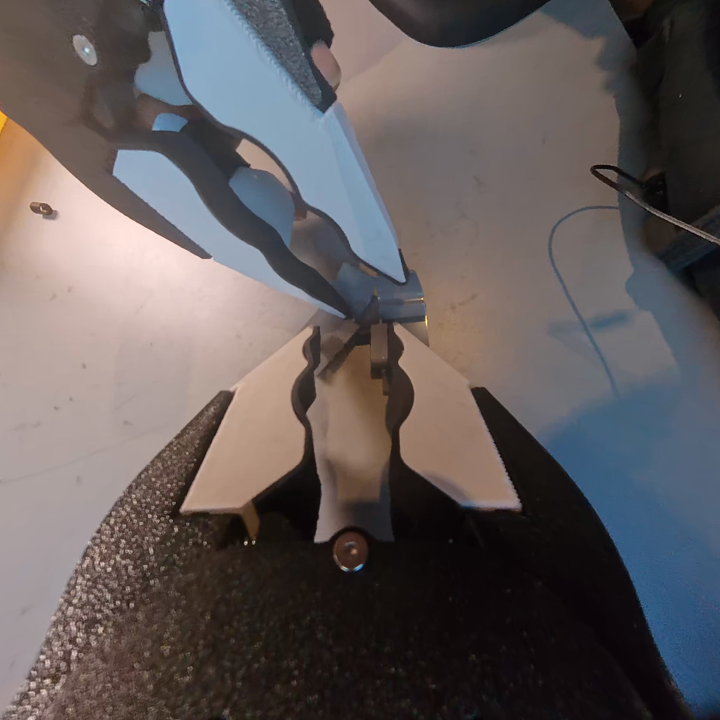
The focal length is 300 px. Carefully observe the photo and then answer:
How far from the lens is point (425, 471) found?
0.230 feet

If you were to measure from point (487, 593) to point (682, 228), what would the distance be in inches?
6.37

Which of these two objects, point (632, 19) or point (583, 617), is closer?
point (583, 617)

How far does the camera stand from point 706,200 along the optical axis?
0.117 m

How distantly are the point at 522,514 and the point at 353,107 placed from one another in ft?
0.765

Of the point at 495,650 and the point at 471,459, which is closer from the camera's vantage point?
the point at 495,650

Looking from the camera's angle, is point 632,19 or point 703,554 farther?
point 632,19

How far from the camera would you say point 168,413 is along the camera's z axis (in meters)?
0.164

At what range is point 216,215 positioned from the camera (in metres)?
0.113

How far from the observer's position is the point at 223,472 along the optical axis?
69 mm

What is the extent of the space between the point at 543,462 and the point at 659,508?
101 millimetres

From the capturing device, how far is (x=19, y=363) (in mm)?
184

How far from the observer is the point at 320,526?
0.462 ft

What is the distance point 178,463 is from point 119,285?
0.171 meters

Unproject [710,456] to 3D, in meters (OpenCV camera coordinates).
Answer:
(0.145, 0.040, 0.125)

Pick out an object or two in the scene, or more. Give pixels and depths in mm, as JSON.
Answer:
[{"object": "pale table", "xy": [117, 331], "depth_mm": 179}]

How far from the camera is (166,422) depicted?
0.163 metres

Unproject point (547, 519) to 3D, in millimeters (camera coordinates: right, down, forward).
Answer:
(38, 32, 61)
